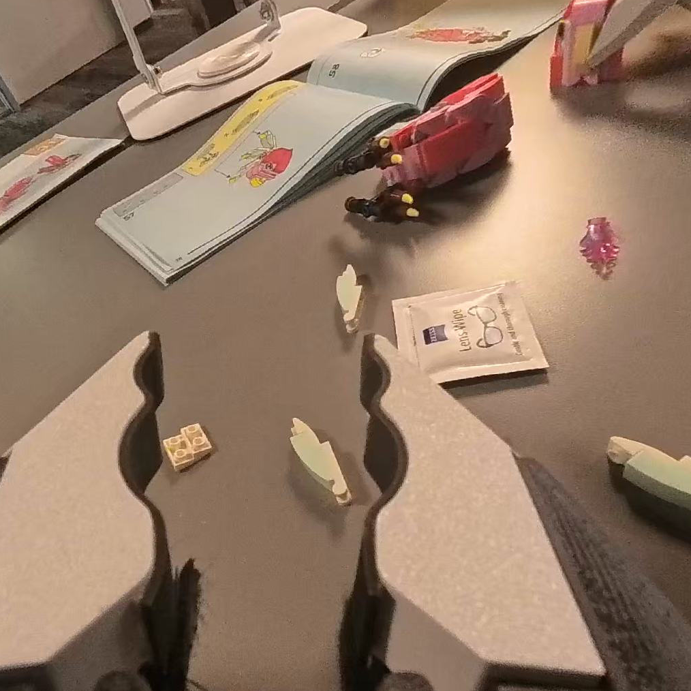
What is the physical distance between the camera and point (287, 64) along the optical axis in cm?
50.0

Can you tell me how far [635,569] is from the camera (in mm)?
78

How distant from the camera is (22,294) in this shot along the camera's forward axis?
0.336m

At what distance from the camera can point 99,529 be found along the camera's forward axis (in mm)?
72

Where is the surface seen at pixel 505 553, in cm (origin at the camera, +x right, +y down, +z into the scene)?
(2.1, 2.9, 7.8)

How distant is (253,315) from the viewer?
0.268 metres

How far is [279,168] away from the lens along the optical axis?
0.350 metres

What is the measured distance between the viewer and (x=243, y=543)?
179 mm

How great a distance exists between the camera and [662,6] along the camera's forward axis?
308 mm

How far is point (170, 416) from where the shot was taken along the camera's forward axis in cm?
23.0
